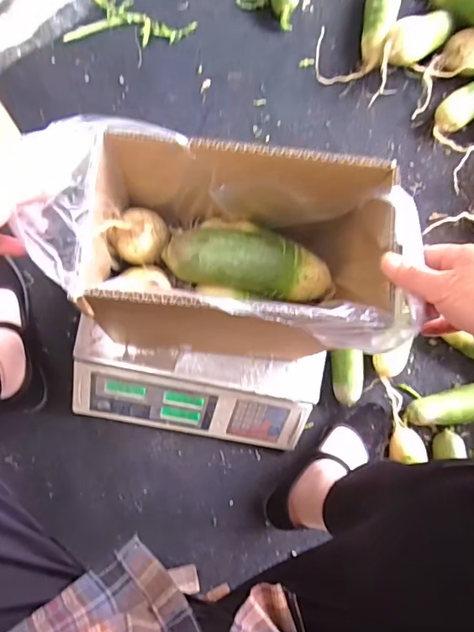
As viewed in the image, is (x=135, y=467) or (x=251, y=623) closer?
(x=251, y=623)

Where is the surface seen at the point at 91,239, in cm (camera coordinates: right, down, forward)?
(-12.0, -6.2, 38.4)

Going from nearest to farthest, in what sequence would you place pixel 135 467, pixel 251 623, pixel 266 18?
1. pixel 251 623
2. pixel 135 467
3. pixel 266 18

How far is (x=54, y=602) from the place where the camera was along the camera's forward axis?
343 millimetres

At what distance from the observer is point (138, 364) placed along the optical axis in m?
0.614

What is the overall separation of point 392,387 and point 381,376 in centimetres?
2.3

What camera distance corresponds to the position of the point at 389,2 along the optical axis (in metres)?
0.844

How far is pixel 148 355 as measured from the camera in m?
0.617

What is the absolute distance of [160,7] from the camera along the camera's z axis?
83.2 centimetres

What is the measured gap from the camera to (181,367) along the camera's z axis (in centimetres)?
62.1

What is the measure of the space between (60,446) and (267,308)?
0.453m

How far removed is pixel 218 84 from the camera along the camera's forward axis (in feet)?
2.686

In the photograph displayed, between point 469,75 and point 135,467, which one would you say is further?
point 469,75

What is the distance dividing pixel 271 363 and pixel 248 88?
47.8cm

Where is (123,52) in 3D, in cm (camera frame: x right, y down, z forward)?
(-18.9, -42.9, 80.5)

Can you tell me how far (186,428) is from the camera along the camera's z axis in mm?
695

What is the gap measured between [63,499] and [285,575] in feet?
1.240

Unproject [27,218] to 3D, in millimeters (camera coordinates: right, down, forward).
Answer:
(-160, -73, 355)

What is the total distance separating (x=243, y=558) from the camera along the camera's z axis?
682 mm

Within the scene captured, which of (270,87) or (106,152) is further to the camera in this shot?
(270,87)

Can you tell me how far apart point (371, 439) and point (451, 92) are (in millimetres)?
583

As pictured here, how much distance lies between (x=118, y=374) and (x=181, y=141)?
0.342 meters

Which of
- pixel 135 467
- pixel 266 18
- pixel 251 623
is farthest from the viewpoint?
pixel 266 18
